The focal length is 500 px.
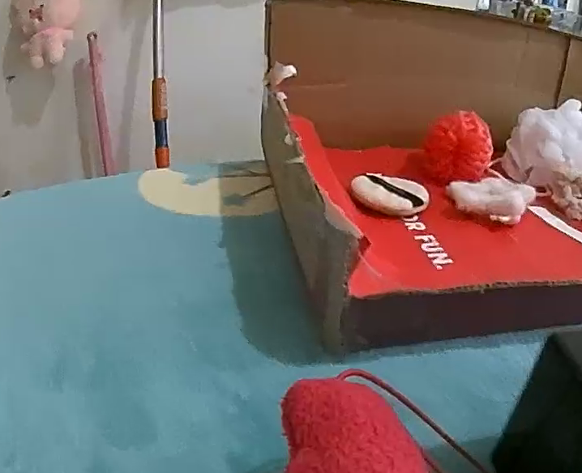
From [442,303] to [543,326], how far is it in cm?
7.4

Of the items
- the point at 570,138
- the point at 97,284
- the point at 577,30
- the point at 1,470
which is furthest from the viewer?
the point at 577,30

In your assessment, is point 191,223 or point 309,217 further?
point 191,223

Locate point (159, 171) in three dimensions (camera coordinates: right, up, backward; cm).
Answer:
(-11.2, 5.9, -41.4)

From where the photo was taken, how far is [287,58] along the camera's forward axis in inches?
15.47

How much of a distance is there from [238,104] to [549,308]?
1.170 m

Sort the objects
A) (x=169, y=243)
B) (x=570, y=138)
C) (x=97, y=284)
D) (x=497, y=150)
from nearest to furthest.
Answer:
(x=97, y=284) → (x=169, y=243) → (x=570, y=138) → (x=497, y=150)

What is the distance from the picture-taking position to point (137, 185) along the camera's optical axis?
0.391 metres

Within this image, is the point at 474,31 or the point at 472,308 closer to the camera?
the point at 472,308

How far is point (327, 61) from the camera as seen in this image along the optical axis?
1.311 feet

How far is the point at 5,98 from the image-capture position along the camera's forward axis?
1.149 meters

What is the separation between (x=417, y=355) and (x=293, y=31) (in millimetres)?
284

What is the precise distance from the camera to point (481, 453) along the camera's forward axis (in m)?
0.168

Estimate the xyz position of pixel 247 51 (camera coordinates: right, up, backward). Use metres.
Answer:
(-0.122, 0.483, -1.223)

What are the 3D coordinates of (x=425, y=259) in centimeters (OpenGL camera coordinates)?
(7.8, -1.2, -28.2)

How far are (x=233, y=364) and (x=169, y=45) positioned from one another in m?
1.153

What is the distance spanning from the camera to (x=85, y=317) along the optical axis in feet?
0.803

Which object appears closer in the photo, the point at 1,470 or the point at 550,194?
the point at 1,470

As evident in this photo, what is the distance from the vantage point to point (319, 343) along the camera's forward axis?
0.736ft

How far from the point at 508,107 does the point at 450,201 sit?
16.2 cm

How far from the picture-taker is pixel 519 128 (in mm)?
408

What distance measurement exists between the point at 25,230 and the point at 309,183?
236 mm

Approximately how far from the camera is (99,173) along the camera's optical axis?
4.278 ft
